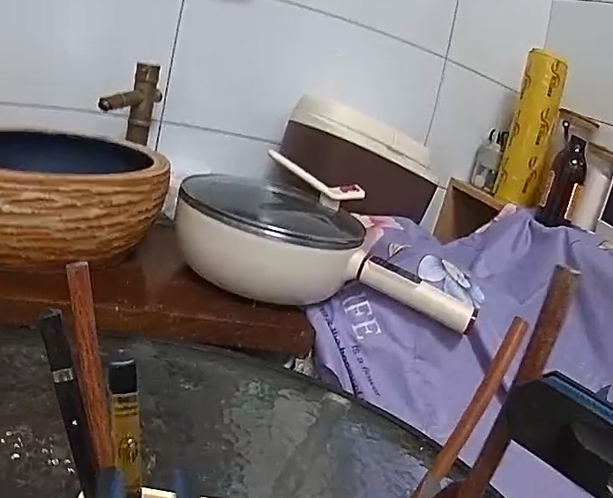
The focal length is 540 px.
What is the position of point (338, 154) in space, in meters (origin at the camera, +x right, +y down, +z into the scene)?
(0.058, -0.160, 0.917)

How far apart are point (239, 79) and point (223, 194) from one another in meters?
0.378

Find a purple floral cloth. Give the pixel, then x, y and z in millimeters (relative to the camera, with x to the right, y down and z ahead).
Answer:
[594,348], at (490, 136, 803)

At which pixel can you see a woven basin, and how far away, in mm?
[42, 203], 584 mm

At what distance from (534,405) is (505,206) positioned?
104.6cm

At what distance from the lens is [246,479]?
0.423m

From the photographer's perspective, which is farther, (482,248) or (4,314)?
(482,248)

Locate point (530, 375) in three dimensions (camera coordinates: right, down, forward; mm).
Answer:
(63, 31, 136)

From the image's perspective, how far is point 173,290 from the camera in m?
0.716

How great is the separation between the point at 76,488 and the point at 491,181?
112.3cm

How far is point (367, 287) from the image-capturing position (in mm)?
789

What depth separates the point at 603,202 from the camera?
0.980 meters

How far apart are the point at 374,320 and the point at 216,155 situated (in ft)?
1.648

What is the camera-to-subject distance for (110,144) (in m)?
0.879

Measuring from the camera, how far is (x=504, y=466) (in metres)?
0.659

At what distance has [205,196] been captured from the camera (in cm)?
74.1

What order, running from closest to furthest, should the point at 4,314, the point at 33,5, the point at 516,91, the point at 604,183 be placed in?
the point at 4,314
the point at 33,5
the point at 604,183
the point at 516,91

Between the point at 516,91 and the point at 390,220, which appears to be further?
the point at 516,91

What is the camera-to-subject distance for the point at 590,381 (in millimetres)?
766

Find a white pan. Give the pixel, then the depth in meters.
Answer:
(272,247), 0.692 meters
